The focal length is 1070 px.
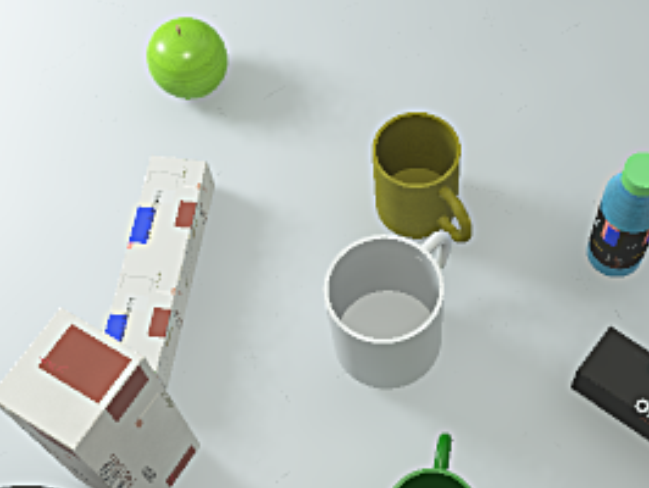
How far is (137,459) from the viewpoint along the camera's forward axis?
0.743 metres

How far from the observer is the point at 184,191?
2.969 ft

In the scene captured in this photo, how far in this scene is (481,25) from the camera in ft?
3.317

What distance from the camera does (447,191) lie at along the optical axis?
2.773ft

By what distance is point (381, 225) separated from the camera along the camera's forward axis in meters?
0.920

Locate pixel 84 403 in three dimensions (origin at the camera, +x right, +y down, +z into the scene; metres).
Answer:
(-0.147, 0.098, 0.664)

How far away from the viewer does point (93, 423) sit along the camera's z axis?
0.658 meters

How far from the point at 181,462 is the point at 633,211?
393mm

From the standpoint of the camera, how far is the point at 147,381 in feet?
2.289

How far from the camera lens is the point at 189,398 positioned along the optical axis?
85.9 centimetres

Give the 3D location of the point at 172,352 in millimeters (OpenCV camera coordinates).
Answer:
(-122, 88, 868)

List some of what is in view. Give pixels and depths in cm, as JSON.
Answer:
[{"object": "bottle", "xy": [628, 215], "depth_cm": 79.7}, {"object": "box", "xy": [162, 259], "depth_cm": 87.6}]
